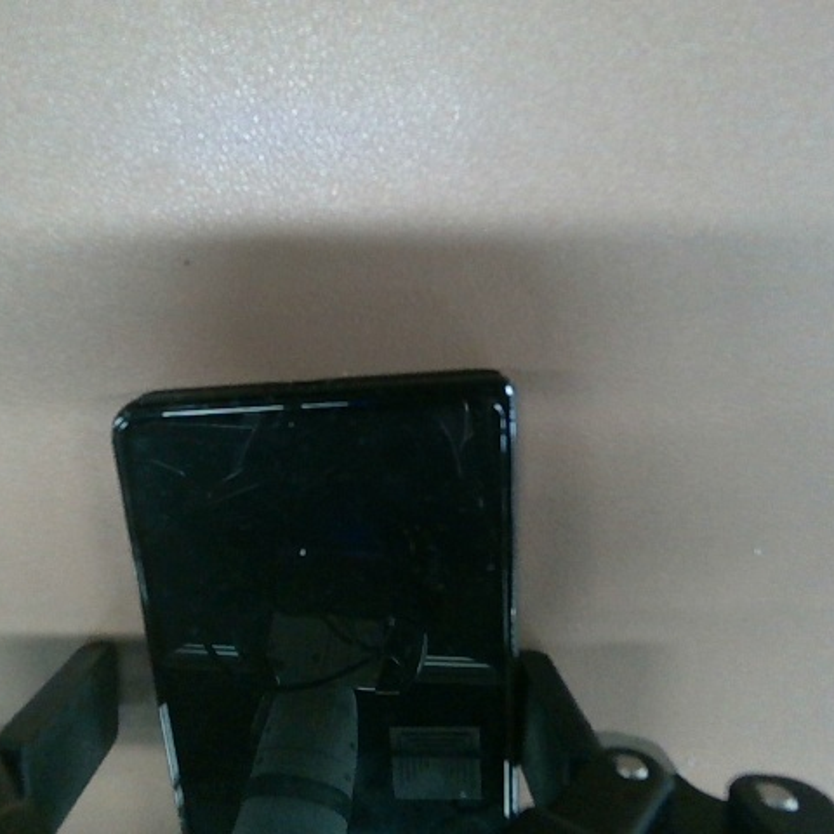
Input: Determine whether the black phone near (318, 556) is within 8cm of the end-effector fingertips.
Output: Yes.
